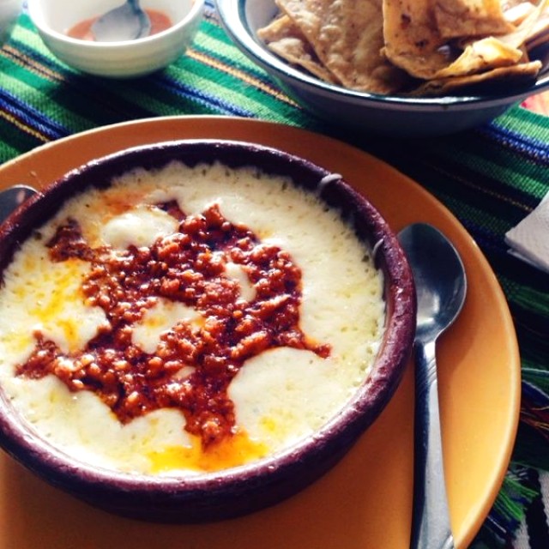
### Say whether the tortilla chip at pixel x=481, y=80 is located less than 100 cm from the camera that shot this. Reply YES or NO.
YES.

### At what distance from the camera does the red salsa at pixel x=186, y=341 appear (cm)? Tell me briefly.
Depth: 40.0 cm.

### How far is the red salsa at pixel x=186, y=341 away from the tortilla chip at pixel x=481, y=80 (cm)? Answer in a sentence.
That's roughly 16.1 cm.

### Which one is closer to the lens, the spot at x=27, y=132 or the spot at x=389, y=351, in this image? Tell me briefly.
The spot at x=389, y=351, by the look of it.

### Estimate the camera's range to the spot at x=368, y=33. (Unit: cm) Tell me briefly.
Somewhere near 48.5 cm.

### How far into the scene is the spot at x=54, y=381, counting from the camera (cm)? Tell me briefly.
39.1 cm or so.

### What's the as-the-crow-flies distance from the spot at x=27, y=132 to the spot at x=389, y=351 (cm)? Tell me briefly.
Just about 23.6 cm.

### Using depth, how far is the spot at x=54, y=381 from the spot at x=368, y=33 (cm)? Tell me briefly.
About 21.4 cm apart.

